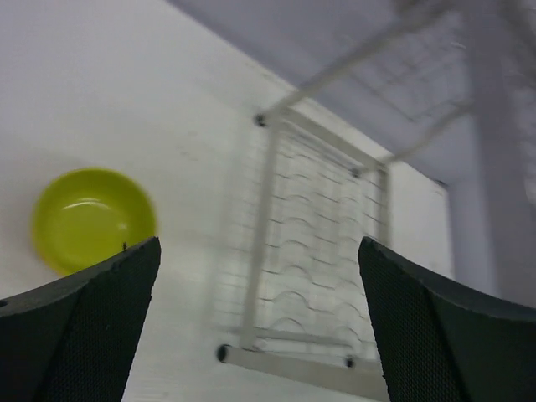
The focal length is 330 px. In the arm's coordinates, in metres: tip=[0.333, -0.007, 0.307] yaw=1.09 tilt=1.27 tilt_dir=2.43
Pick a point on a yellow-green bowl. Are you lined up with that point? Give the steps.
Yellow-green bowl: at (92, 213)
Going straight down, the gripper lands at: (108, 296)
Offset right in the picture ≈ -0.036 m
Offset up in the picture ≈ 0.083 m
Picture right, in the arm's axes = (cos(yaw), sin(yaw)) = (cos(1.09), sin(1.09)) = (0.462, 0.887)
Picture up, in the arm's axes = (-sin(yaw), cos(yaw)) = (-0.887, 0.462)
Move = offset right · picture right + offset up · picture up = -0.036 · (0.462, 0.887) + 0.083 · (-0.887, 0.462) = (-0.090, 0.006) m
New position = tip + move = (0.333, -0.007) + (-0.090, 0.006) = (0.243, -0.001) m
Length of the move = √((-0.090)² + 0.006²) = 0.090 m
Lined up (within 0.02 m)? 0.090 ≥ 0.02, so no
